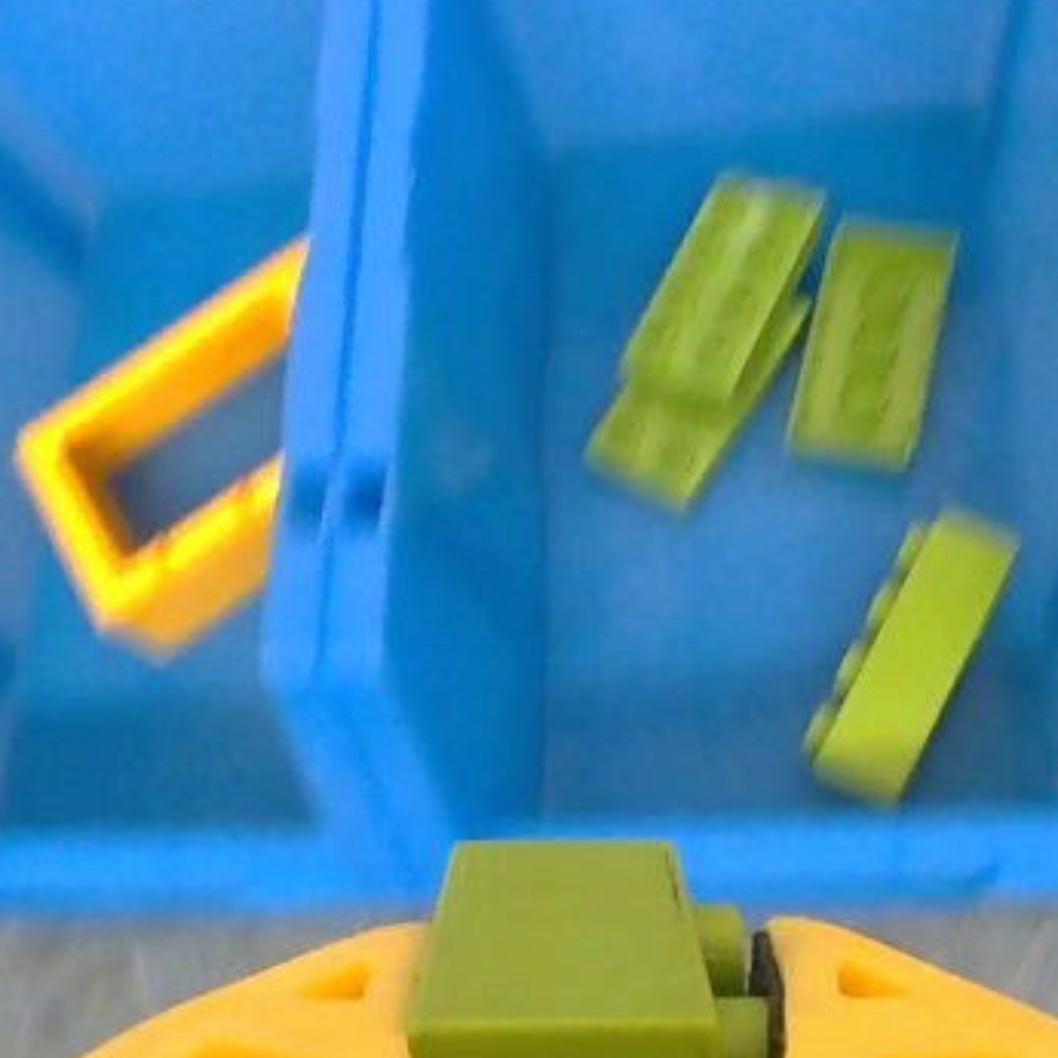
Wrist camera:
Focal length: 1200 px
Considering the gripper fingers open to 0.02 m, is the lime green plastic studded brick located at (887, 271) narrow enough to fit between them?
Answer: no
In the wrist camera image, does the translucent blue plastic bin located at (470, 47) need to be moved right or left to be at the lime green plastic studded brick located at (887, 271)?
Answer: right
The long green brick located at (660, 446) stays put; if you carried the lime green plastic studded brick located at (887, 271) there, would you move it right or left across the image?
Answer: left
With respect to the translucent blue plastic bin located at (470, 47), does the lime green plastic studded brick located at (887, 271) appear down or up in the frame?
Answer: down
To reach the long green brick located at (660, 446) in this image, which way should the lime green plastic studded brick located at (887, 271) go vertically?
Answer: down
